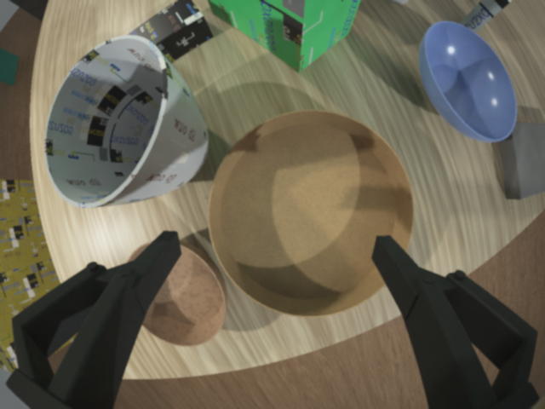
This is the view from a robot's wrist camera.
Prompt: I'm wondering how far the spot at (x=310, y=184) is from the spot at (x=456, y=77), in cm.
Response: 16.7 cm

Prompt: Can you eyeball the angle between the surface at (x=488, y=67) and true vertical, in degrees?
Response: 25 deg

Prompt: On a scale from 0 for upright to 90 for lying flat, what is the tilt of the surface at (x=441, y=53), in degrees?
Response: 50 deg

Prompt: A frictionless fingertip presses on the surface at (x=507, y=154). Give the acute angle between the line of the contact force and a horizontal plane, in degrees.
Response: 0 deg

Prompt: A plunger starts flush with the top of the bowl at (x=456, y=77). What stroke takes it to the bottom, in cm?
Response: 3.5 cm

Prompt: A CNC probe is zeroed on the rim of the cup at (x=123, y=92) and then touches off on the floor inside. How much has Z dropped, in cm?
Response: 8.1 cm

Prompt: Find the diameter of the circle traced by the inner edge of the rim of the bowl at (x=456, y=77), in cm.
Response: 9.7 cm

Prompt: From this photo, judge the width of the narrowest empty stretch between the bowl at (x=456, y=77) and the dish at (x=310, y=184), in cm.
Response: 5.2 cm

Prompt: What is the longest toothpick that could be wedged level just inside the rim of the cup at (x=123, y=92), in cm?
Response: 7.5 cm

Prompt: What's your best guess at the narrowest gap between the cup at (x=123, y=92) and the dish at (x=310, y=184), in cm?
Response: 1.2 cm

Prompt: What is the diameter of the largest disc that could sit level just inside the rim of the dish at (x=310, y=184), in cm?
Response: 12.1 cm

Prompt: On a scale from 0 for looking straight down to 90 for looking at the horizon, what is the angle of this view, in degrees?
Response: 4 deg

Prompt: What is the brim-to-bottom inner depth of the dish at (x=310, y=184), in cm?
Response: 2.5 cm

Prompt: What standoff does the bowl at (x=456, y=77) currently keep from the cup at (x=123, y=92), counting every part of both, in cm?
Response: 14.4 cm

